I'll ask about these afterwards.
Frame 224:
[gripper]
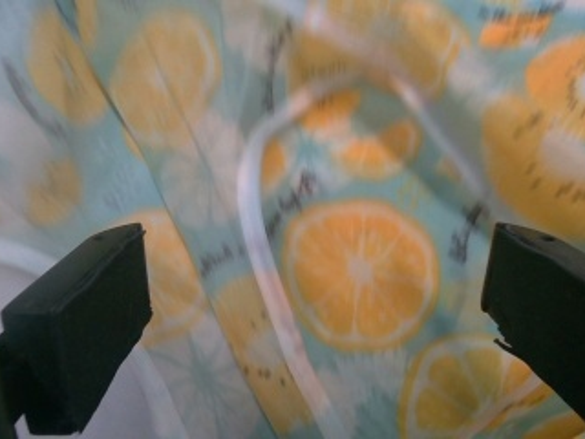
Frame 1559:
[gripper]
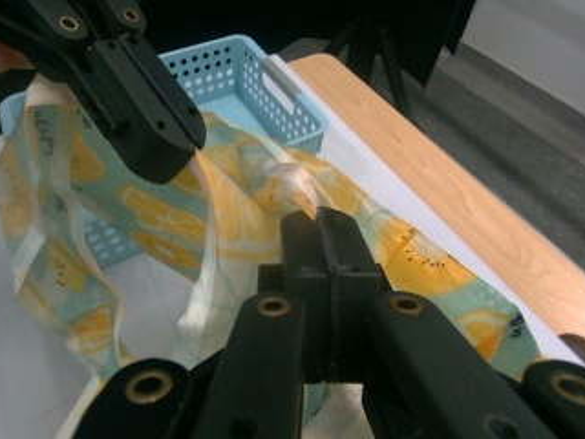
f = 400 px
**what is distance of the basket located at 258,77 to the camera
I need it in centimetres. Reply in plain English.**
The basket located at 258,77 appears at a camera distance of 50.3cm.

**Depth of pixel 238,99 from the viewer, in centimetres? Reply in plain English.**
Measured from the camera, pixel 238,99 is 55.4cm away.

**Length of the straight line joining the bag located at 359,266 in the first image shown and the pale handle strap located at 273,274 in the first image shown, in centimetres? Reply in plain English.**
The pale handle strap located at 273,274 in the first image shown lies at a distance from the bag located at 359,266 in the first image shown of about 2.9cm.

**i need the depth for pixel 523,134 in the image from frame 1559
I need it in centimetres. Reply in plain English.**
The depth of pixel 523,134 in the image from frame 1559 is 150.3cm.

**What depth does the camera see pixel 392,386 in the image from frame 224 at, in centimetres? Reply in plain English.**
In camera coordinates, pixel 392,386 in the image from frame 224 has a depth of 12.2cm.

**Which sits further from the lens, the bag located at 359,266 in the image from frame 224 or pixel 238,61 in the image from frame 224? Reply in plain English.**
Out of pixel 238,61 in the image from frame 224 and the bag located at 359,266 in the image from frame 224, the one further from the camera is pixel 238,61 in the image from frame 224.

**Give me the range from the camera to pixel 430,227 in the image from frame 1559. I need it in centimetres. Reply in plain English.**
Pixel 430,227 in the image from frame 1559 lies at roughly 43.1cm from the camera.

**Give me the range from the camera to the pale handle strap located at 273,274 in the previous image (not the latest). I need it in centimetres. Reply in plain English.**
The pale handle strap located at 273,274 in the previous image (not the latest) appears at a camera distance of 13.7cm.

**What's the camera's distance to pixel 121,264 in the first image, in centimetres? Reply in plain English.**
Pixel 121,264 in the first image is at a depth of 8.1cm.

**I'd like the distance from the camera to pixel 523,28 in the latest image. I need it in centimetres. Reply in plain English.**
In camera coordinates, pixel 523,28 in the latest image has a depth of 150.6cm.

